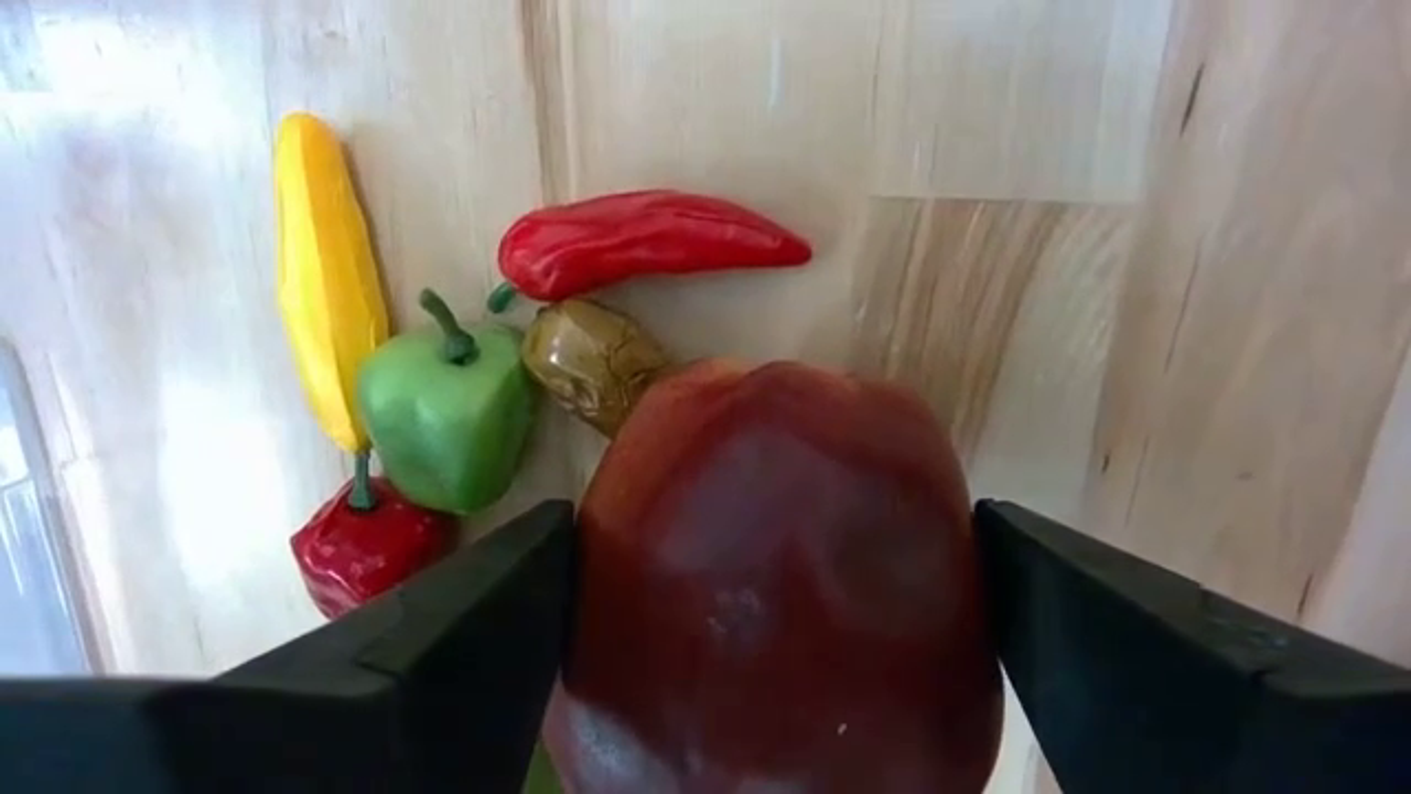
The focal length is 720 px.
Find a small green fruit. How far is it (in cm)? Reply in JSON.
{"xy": [442, 420], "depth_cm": 12.1}
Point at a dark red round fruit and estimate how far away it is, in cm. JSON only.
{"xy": [770, 576], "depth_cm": 8.8}
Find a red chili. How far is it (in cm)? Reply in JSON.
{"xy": [640, 239], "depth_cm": 11.9}
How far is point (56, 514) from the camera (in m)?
0.182
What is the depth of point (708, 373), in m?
0.105
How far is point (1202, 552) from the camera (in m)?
0.129
